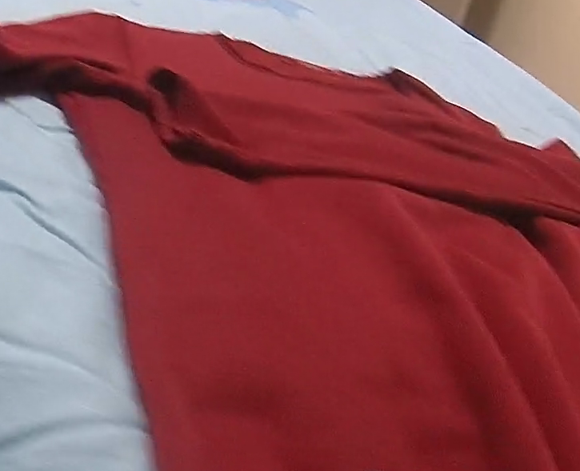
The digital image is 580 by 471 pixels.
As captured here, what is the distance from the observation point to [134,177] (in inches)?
10.41

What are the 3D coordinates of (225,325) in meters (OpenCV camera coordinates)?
(-0.022, 0.030, 0.202)

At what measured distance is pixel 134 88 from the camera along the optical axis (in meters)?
0.338

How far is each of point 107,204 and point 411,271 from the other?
0.132 m

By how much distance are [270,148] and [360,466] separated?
201 millimetres

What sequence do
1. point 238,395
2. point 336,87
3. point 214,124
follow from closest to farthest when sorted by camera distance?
point 238,395 → point 214,124 → point 336,87

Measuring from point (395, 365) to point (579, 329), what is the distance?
5.01 inches

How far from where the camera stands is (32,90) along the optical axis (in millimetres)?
316

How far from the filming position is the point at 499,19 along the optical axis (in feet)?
8.387

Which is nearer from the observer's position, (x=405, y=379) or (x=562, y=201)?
(x=405, y=379)

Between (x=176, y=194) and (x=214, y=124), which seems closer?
(x=176, y=194)

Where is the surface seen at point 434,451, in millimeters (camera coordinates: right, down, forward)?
(50, 68, 185)

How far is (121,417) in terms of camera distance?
159 millimetres

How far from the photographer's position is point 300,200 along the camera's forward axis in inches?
11.49

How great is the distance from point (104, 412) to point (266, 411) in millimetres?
49

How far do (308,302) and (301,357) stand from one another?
0.030 m

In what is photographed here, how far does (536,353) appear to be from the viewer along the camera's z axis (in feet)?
0.760

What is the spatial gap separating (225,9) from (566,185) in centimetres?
47.4

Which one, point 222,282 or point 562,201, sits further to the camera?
point 562,201

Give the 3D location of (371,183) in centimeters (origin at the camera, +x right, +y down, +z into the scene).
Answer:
(4.2, -2.7, 30.9)

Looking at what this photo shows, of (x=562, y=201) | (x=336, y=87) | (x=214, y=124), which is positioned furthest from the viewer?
(x=336, y=87)

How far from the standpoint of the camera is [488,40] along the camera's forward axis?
2.619 m

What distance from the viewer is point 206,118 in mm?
342
